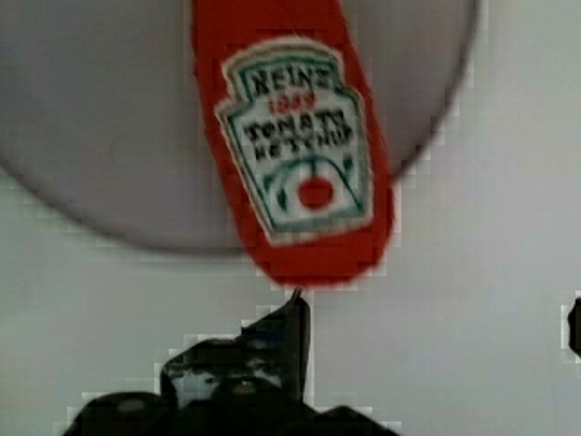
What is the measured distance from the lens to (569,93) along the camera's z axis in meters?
0.260

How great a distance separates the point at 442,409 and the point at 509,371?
34 millimetres

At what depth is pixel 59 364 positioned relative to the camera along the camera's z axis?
27.9 centimetres

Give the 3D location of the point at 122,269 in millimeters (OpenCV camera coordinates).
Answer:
(-81, 25, 277)

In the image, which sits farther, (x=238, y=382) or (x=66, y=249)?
(x=66, y=249)

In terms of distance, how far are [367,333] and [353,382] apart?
23 mm

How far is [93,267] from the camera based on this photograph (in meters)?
0.279

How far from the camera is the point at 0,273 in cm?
28.7

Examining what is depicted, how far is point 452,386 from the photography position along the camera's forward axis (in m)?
0.246

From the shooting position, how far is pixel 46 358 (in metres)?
0.280

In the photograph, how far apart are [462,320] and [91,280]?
6.96 inches

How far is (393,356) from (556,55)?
0.164 meters

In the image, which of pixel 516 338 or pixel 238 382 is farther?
pixel 516 338

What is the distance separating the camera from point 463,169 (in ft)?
0.856

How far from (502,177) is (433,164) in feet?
0.107

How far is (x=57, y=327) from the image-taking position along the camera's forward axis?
0.921ft

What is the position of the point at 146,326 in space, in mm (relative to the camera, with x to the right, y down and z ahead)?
(-68, 51, 273)

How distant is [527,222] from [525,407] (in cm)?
8.2

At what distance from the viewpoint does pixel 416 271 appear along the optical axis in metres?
0.257

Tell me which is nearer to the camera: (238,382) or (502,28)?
(238,382)

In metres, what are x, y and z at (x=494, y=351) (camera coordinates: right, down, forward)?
(0.091, 0.060, 0.246)
